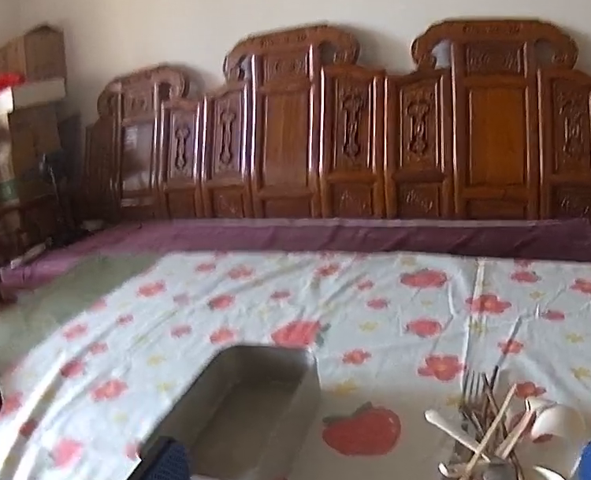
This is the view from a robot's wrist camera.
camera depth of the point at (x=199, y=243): 1.56 metres.
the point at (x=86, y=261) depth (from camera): 1.19 metres.
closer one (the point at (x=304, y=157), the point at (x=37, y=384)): The point at (x=37, y=384).
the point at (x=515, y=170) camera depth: 1.36 metres.
